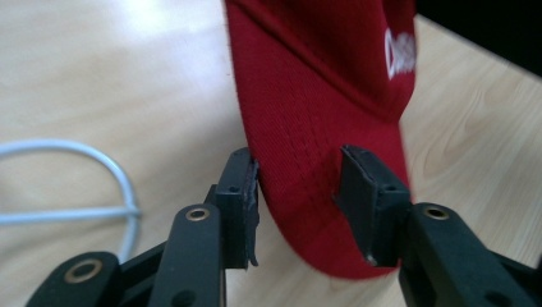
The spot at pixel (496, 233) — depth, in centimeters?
Approximately 20.2 centimeters.
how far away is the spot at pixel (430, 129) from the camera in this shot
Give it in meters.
The spot at pixel (430, 129) sits about 0.261 meters away.
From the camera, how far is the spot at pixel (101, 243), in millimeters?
162 millimeters or so.
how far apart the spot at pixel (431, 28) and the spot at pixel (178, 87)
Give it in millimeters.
Straight line: 363 millimeters.
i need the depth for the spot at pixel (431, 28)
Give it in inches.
Approximately 15.5 inches.
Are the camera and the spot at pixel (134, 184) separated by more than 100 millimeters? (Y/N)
Y
